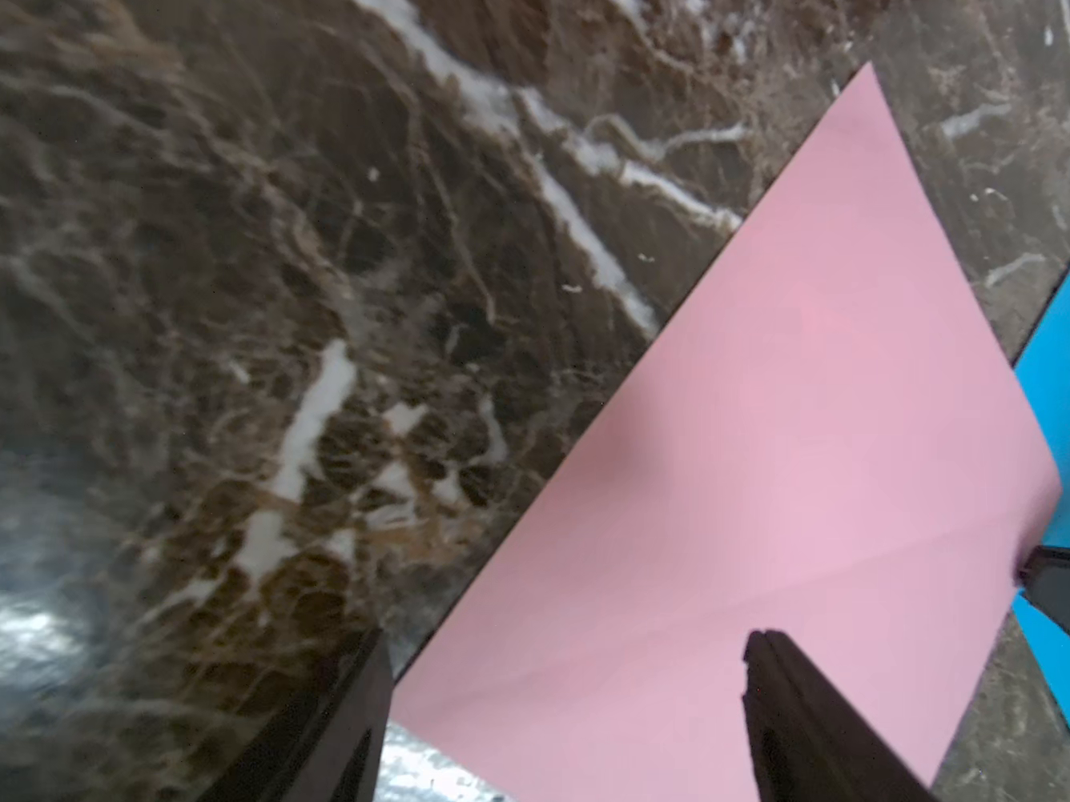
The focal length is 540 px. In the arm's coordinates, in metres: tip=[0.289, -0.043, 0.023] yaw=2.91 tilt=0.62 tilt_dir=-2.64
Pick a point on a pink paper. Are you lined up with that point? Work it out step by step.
Pink paper: at (807, 480)
Going straight down, the gripper lands at: (520, 604)
Error right in the picture ≈ 0.087 m
Error up in the picture ≈ 0.012 m
Picture right, in the arm's axes = (cos(yaw), sin(yaw)) = (cos(2.91), sin(2.91)) = (-0.973, 0.230)
Picture up, in the arm's axes = (-sin(yaw), cos(yaw)) = (-0.230, -0.973)
Move = error right × picture right + error up × picture up = 0.087 × (-0.973, 0.230) + 0.012 × (-0.230, -0.973) = (-0.087, 0.008) m
New position = tip + move = (0.289, -0.043) + (-0.087, 0.008) = (0.202, -0.035) m
Length of the move = √((-0.087)² + 0.008²) = 0.087 m
Lined up (within 0.02 m)? 0.087 ≥ 0.02, so no
